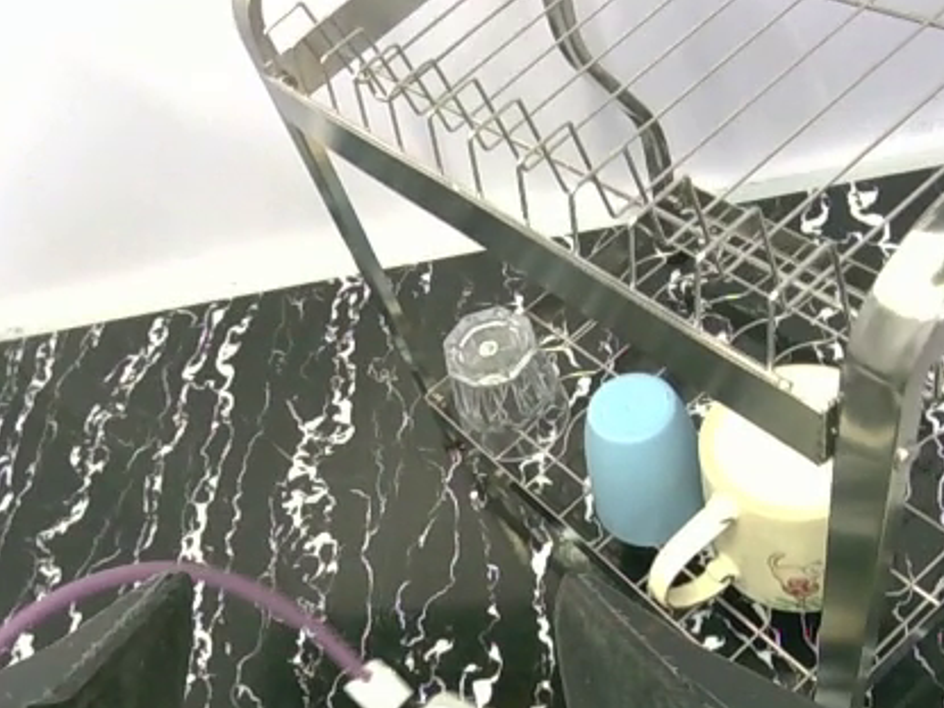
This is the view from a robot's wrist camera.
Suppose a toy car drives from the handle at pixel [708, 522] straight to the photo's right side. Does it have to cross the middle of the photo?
no
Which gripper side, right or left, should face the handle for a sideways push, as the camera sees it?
right
